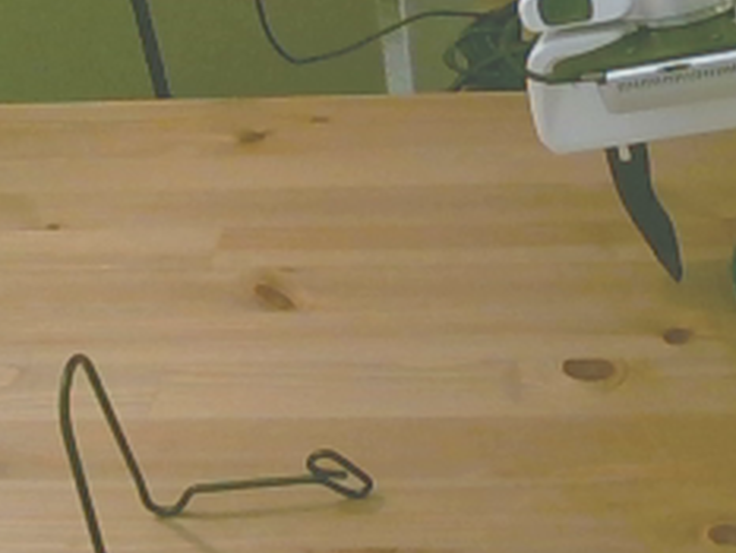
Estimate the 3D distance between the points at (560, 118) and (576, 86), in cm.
2.2
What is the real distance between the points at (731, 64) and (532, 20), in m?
0.110
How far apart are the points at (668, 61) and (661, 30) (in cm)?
2.7
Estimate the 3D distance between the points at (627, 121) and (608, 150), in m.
0.027
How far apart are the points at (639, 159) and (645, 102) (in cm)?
4.1
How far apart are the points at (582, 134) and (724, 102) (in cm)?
8.4
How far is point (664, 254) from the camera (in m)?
0.741
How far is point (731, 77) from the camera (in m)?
0.670
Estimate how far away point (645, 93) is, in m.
0.686
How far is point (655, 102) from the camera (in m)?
0.688
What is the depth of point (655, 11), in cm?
63.6
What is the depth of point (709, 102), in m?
0.680
